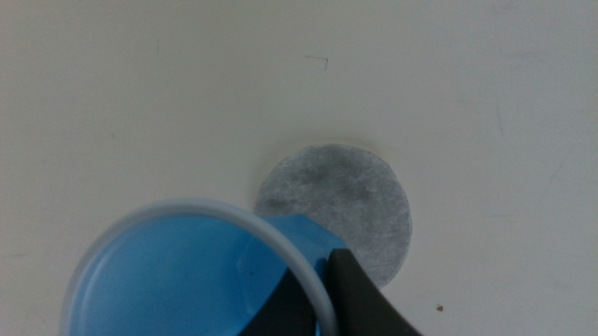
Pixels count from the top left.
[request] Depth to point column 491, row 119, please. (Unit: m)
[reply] About 0.235 meters.
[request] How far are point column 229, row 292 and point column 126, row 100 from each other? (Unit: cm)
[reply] 14.6 centimeters
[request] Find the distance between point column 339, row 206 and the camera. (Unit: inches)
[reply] Estimated at 9.3 inches.
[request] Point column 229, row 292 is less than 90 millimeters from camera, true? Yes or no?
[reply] no
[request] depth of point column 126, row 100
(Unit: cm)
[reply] Its depth is about 26.4 centimeters.
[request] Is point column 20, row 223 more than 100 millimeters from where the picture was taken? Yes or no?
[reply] yes
